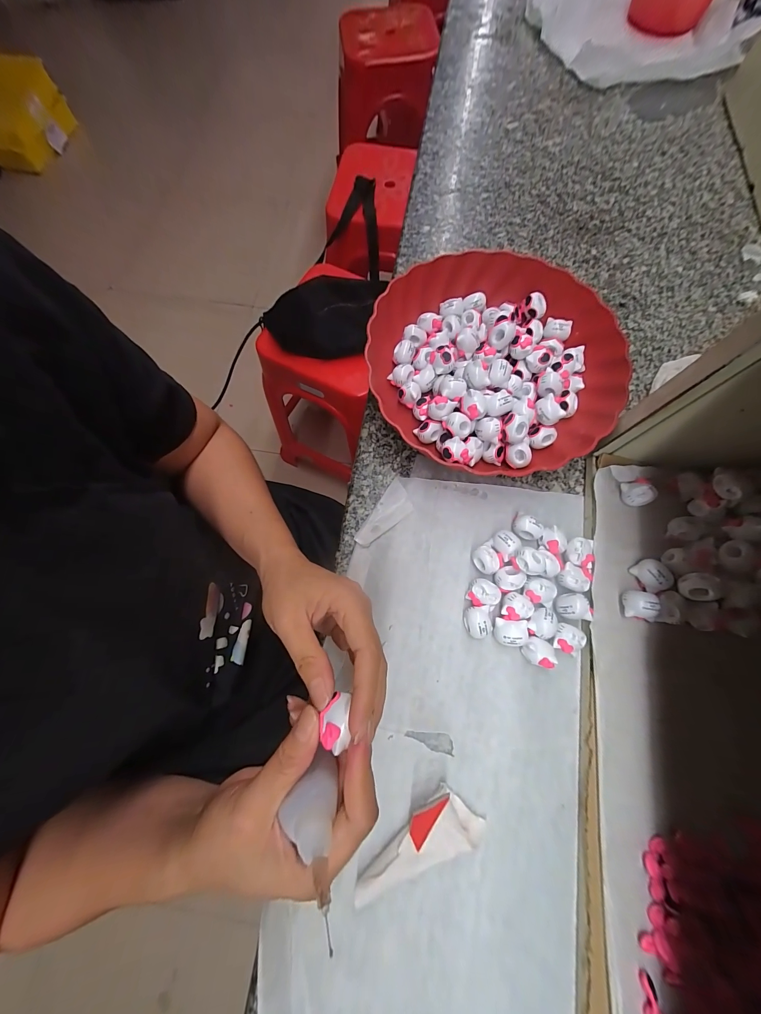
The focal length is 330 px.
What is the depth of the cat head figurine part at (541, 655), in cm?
26.9
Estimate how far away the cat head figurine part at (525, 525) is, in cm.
29.6
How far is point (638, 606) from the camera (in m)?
0.255
